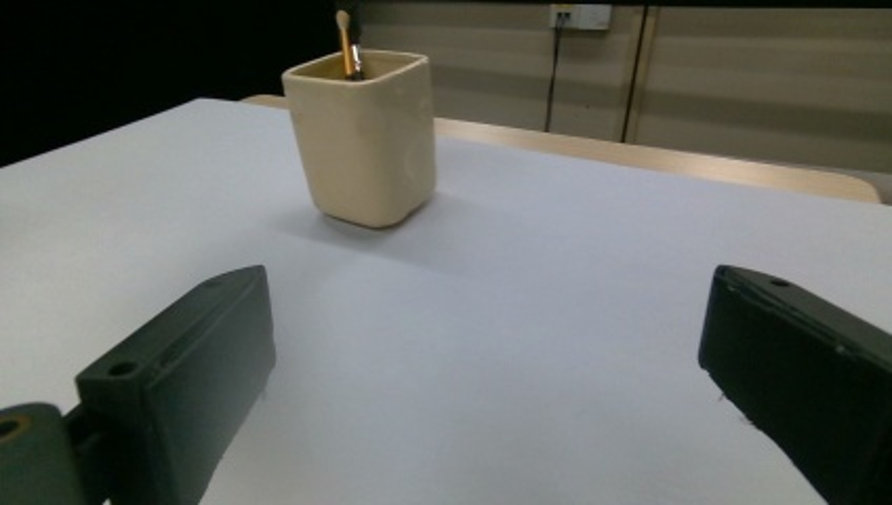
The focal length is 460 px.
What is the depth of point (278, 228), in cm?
35.5
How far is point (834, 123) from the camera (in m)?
1.215
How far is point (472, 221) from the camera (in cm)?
34.8
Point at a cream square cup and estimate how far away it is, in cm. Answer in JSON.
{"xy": [360, 120], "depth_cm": 28.8}
